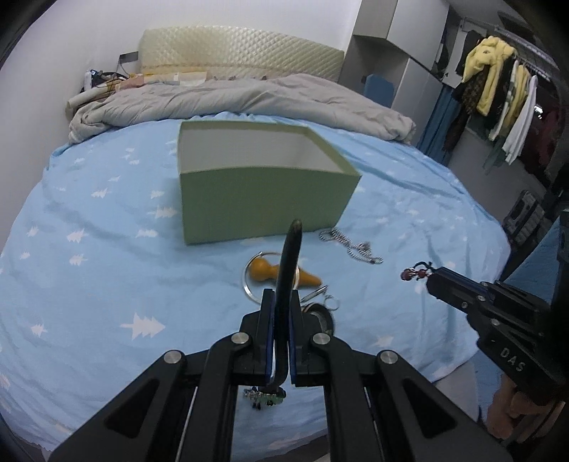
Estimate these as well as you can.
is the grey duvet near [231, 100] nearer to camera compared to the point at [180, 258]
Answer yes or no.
No.

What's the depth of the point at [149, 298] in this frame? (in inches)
About 8.2 in.

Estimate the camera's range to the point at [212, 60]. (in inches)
About 48.1 in.

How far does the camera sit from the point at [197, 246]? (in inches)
About 10.7 in.

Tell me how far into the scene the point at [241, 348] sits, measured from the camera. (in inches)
About 2.9 in.

